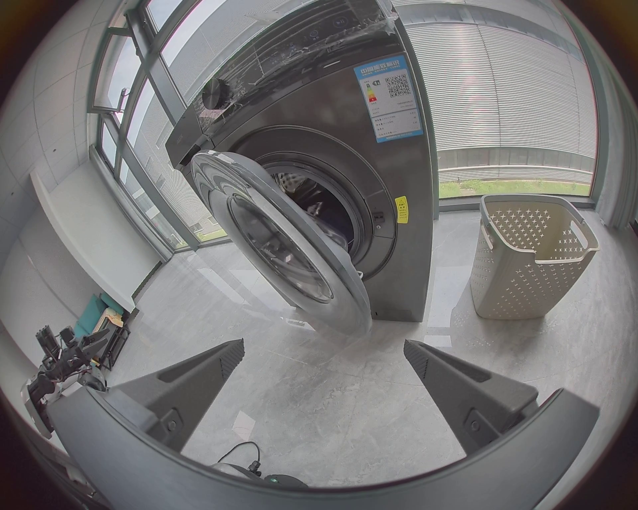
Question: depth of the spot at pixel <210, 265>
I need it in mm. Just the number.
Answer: 1683

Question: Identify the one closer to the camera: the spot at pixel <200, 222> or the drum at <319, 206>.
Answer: drum at <319, 206>

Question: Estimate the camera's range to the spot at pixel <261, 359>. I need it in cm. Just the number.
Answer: 69

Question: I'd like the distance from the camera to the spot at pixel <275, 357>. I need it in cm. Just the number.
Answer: 67

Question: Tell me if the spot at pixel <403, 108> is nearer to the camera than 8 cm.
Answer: no

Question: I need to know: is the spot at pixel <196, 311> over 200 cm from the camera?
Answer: no

